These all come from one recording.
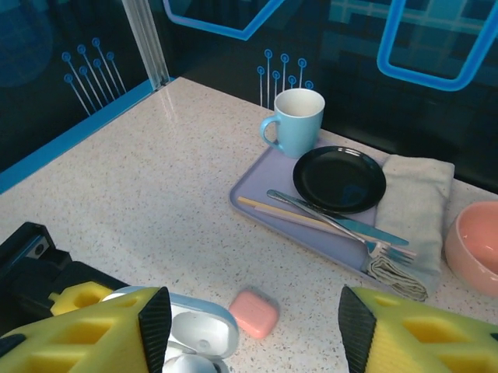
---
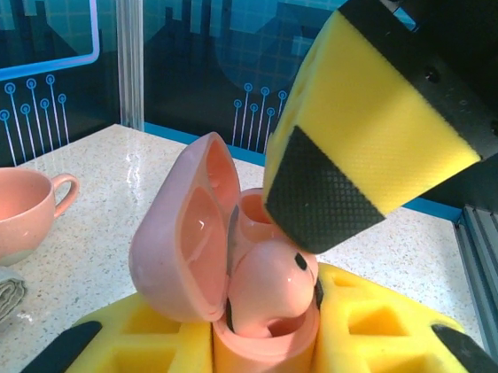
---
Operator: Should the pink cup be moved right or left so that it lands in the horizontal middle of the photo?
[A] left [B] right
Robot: [B]
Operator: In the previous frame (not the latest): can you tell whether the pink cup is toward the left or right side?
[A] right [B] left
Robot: [A]
